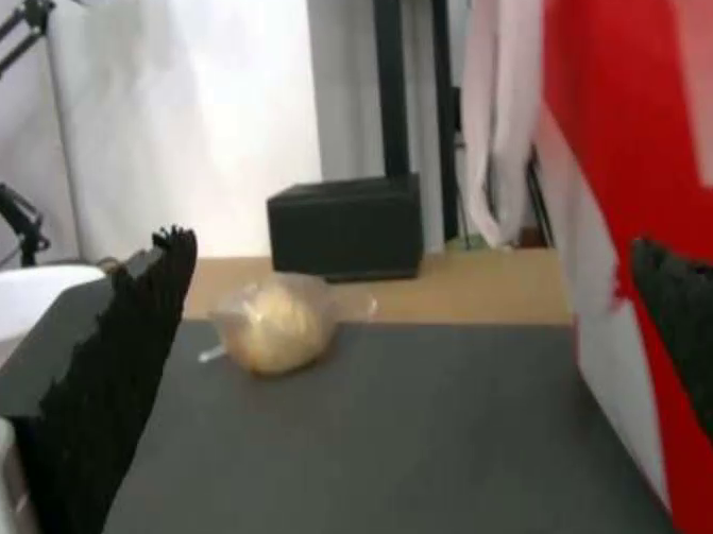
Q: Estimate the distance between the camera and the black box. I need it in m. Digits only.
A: 0.687
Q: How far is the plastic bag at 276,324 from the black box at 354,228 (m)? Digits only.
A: 0.250
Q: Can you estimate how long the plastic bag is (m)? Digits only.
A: 0.112
